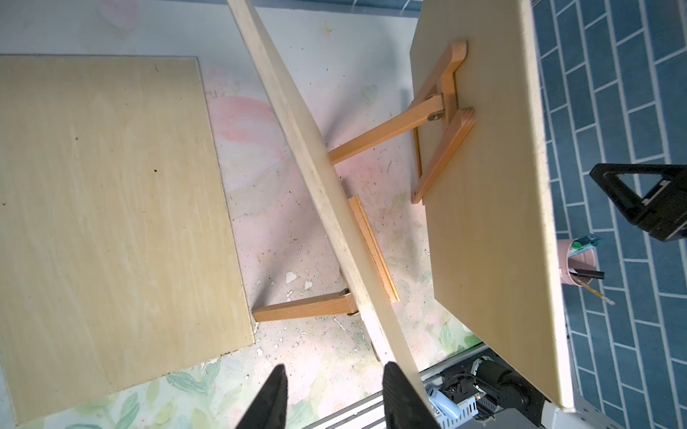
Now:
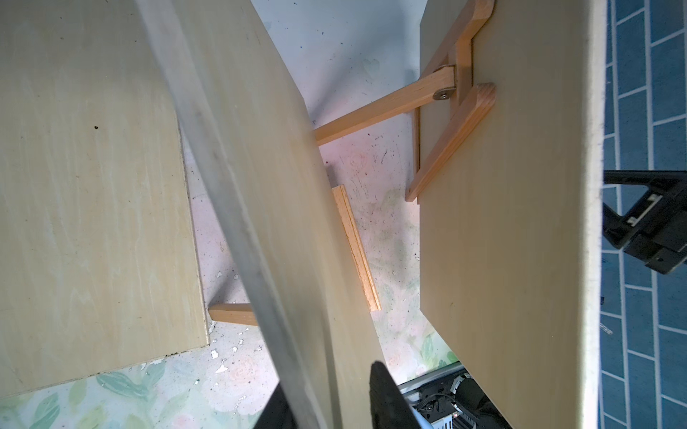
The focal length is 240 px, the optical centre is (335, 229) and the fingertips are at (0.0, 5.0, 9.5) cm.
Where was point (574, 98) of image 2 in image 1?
[522, 121]
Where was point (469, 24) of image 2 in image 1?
[449, 64]
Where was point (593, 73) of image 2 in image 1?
[531, 106]
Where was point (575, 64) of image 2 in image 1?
[520, 99]
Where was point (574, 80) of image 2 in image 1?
[521, 110]
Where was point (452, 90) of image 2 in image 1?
[442, 113]
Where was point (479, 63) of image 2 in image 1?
[461, 91]
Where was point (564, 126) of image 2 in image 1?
[519, 140]
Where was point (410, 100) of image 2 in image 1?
[408, 123]
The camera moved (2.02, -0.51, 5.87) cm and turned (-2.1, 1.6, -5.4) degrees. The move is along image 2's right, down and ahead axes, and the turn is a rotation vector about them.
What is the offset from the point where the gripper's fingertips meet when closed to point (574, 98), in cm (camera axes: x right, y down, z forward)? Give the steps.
Same point in image 1: (522, 121)
Lens distortion: small
Corrected for the turn = (522, 121) rotated by (2.1, -1.6, 5.4) degrees = (524, 131)
Disparity in x = 524 − 574 = -50 px
Pixels from centre = 524 − 335 = 189 px
Depth = (focal length × move right − pixels from centre × move ahead) / disparity = (240 × 2.02 − 189 × 5.87) / (-50) = (484.8 − 1109.43) / (-50) = -624.63 / (-50) = 12.5 cm
Right of the camera ≈ 12.4 cm
Down from the camera ≈ -6.4 cm
From the fingertips = (right, down, depth) − fingertips = (12.4, -6.4, 12.5) − (0.0, 5.0, 9.5) = (12.4, -11.4, 3.0) cm
If I closed now, would that point be between the fingertips? no
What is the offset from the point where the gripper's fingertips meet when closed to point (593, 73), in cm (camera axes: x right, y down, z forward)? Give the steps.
Same point in image 1: (531, 106)
Lens distortion: small
Corrected for the turn = (531, 106) rotated by (2.1, -1.6, 5.4) degrees = (534, 116)
Disparity in x = 534 − 593 = -59 px
Pixels from centre = 534 − 335 = 199 px
Depth = (focal length × move right − pixels from centre × move ahead) / disparity = (240 × 2.02 − 199 × 5.87) / (-59) = (484.8 − 1168.13) / (-59) = -683.33 / (-59) = 11.6 cm
Right of the camera ≈ 12.4 cm
Down from the camera ≈ -7.1 cm
From the fingertips = (right, down, depth) − fingertips = (12.4, -7.1, 11.6) − (0.0, 5.0, 9.5) = (12.4, -12.1, 2.1) cm
If I closed now, would that point be between the fingertips? no
